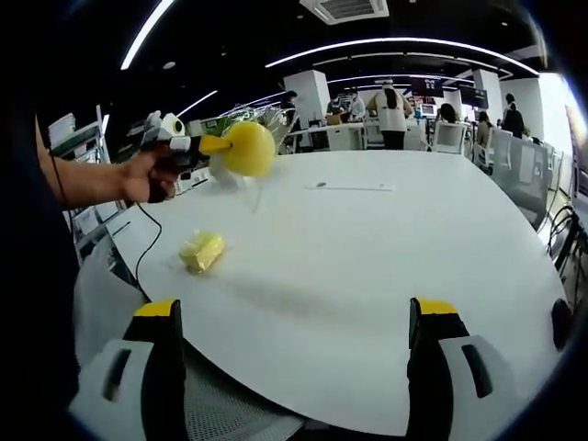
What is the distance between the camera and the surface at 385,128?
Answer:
2204 millimeters
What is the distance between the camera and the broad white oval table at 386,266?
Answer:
288 millimeters
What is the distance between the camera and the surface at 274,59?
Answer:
3281 millimeters
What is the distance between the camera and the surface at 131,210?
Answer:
1157 millimeters
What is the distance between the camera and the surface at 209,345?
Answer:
213 millimeters
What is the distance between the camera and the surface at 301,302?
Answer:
265 millimeters
